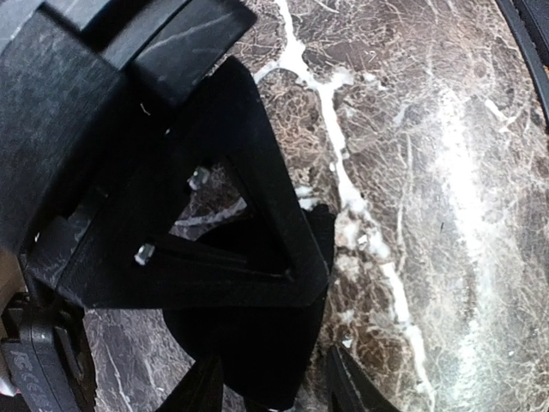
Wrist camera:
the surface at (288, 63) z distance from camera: 12.8 centimetres
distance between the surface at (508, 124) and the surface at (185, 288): 13.4 centimetres
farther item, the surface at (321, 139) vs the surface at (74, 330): the surface at (321, 139)
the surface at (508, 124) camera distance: 9.0 centimetres
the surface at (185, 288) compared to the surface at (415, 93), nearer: the surface at (185, 288)
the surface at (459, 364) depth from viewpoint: 8.8 centimetres
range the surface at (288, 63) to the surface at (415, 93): 6.0 centimetres
